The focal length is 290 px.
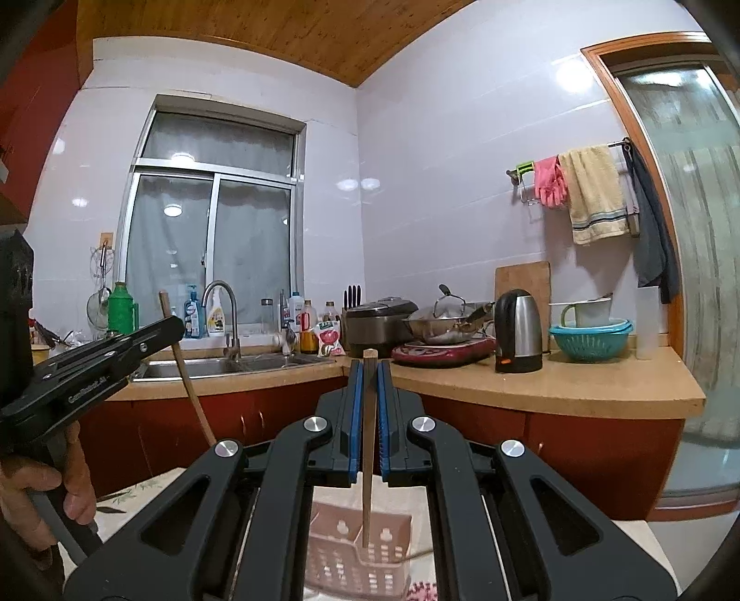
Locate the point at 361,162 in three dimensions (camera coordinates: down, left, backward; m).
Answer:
(-1.006, 0.067, -1.941)

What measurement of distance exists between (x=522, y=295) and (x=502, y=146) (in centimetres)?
80.5

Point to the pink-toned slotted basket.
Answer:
[356, 564]

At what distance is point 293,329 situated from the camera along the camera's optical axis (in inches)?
55.92

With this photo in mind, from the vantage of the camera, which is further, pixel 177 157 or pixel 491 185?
pixel 177 157

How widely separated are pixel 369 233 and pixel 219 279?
99.7cm

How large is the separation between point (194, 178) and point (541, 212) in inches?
73.21

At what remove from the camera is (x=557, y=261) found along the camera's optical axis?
93.9cm

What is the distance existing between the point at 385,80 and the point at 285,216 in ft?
4.28

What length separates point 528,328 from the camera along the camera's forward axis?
69.7cm

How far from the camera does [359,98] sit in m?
1.96

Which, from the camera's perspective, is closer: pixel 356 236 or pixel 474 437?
pixel 474 437

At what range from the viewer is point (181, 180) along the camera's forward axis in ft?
4.46

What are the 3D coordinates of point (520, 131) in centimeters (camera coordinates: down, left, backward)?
(-75.2, -67.9, -99.9)

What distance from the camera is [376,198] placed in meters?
1.80

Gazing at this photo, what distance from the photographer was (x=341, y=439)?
0.252ft

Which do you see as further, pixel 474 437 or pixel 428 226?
pixel 428 226

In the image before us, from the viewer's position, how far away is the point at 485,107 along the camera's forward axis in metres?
1.12
